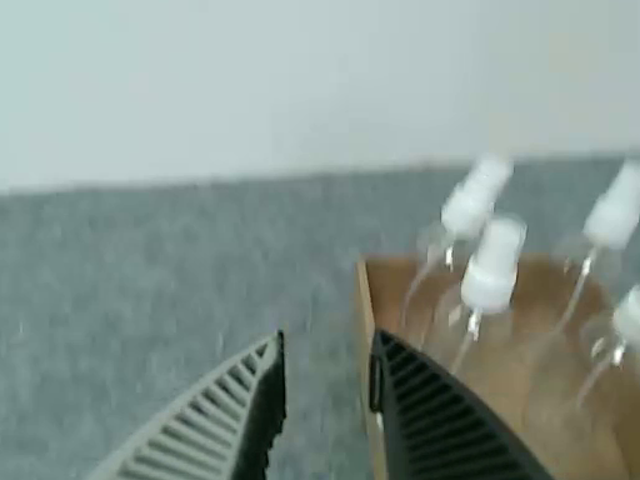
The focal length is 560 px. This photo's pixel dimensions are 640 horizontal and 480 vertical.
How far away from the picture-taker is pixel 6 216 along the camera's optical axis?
0.421m

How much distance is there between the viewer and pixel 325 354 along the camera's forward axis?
1.099 ft

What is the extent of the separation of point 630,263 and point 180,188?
13.16 inches

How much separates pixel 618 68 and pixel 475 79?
12.3 cm

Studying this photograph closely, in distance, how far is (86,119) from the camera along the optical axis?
1.519 ft

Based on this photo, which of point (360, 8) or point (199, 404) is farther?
point (360, 8)

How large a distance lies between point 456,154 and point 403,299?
0.202 m

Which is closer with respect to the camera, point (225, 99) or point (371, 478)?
point (371, 478)

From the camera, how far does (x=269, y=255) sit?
387 millimetres

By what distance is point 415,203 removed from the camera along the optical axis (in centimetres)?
43.0

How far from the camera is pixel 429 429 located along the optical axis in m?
0.092

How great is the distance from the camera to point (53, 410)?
0.313 meters

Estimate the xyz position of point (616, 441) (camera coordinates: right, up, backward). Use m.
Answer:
(0.163, -0.111, -0.301)

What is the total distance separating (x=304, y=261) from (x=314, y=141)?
0.476 ft

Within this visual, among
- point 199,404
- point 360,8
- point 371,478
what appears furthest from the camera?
point 360,8

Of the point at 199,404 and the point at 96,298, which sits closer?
the point at 199,404

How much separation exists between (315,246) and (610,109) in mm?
308

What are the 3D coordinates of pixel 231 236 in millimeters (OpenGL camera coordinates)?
(-62, 2, -399)

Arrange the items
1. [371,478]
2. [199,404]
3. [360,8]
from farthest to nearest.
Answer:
[360,8] > [371,478] > [199,404]

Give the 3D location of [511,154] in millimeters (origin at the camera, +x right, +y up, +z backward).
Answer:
(174, 78, -507)

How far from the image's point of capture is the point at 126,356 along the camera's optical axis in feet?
1.097

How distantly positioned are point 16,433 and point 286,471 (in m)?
0.145

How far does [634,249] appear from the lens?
39.8 centimetres
